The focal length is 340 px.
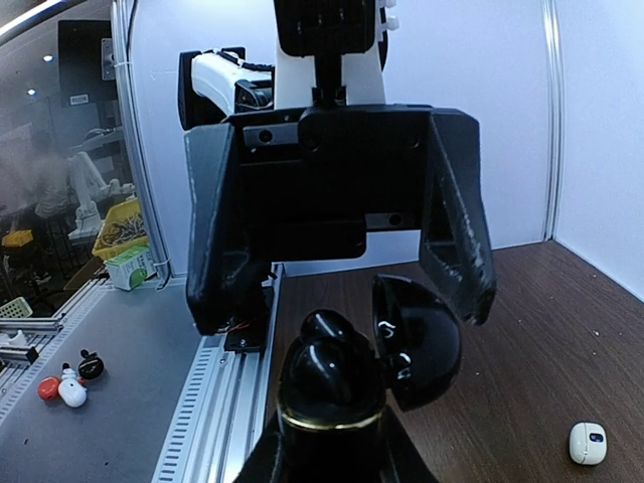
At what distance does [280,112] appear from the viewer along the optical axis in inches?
5.42

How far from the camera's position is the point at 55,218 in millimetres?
2597

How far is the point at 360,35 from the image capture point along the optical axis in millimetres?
112

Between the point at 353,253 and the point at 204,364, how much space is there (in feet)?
1.431

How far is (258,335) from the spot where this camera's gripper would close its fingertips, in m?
0.473

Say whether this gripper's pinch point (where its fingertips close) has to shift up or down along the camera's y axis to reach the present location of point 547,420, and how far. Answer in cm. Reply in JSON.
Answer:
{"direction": "down", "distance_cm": 16.4}

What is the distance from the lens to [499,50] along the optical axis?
64.5cm

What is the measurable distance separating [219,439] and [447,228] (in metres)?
0.382

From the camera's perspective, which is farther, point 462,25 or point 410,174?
point 462,25

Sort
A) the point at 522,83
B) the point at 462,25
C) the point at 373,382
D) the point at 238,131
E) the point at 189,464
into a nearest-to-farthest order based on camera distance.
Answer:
the point at 373,382 → the point at 238,131 → the point at 189,464 → the point at 462,25 → the point at 522,83

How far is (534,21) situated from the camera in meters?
0.615

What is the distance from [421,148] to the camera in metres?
0.128

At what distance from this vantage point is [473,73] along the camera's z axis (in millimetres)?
665

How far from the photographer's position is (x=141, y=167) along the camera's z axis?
0.685 metres

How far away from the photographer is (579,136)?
64.2cm

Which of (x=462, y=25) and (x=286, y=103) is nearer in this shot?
(x=286, y=103)

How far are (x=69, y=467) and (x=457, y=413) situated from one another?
504 mm

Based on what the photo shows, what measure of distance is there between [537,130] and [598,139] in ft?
0.561

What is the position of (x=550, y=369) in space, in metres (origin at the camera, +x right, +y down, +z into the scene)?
(0.315, 0.184, 0.385)

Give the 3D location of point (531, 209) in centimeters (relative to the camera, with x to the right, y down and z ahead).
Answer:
(54.8, -7.9, 79.9)

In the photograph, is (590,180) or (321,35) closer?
(321,35)

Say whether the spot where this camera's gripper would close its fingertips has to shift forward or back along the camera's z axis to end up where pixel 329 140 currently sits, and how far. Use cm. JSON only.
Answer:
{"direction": "forward", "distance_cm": 3.6}

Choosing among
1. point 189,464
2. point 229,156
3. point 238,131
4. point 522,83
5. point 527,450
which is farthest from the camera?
point 522,83

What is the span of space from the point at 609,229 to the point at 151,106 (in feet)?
3.459

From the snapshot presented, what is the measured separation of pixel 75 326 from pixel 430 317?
802 mm

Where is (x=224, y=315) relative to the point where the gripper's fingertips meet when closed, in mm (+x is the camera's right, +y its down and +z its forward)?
(-31, -33, 0)

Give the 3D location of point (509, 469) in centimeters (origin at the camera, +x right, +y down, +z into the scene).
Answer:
(19.4, 24.4, 26.9)
